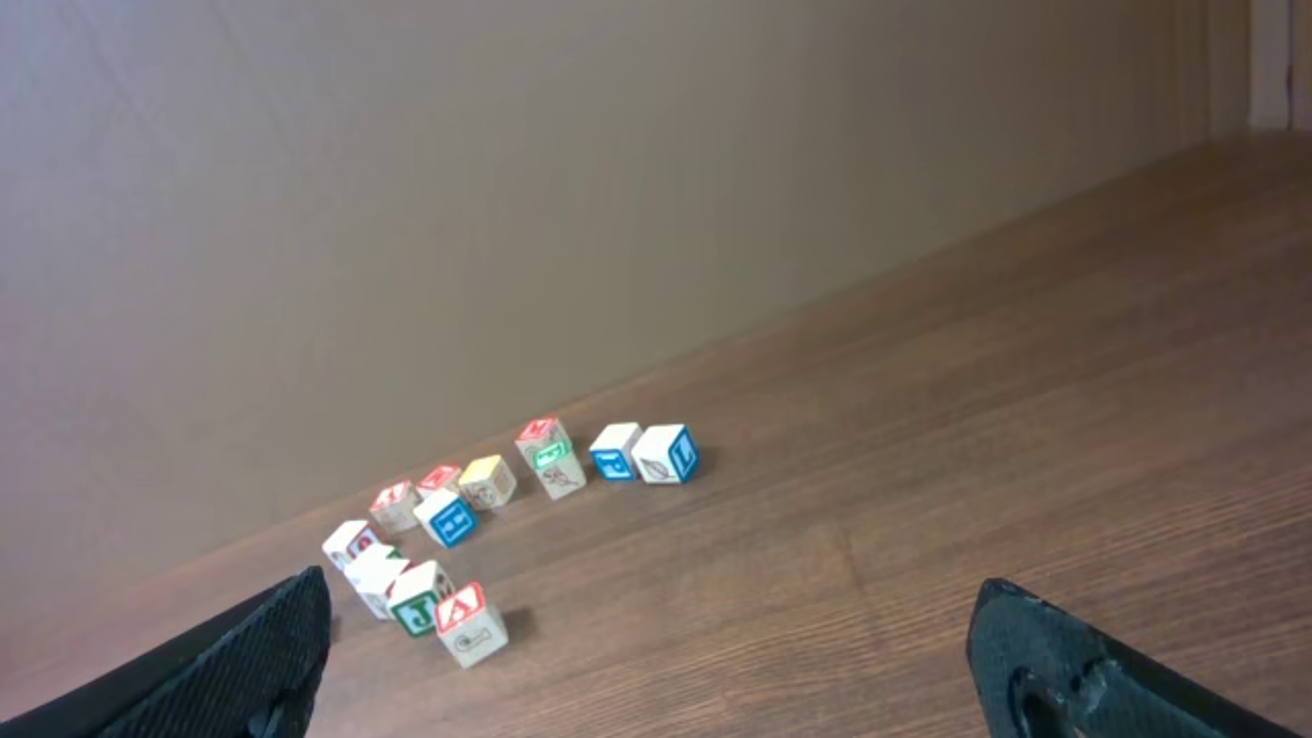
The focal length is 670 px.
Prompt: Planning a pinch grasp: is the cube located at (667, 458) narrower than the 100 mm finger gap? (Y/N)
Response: Y

